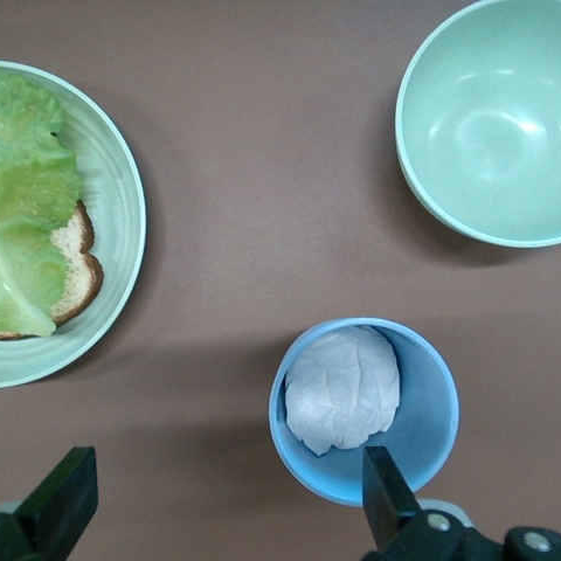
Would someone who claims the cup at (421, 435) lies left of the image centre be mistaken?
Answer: yes
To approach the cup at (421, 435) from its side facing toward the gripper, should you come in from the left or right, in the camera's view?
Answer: left
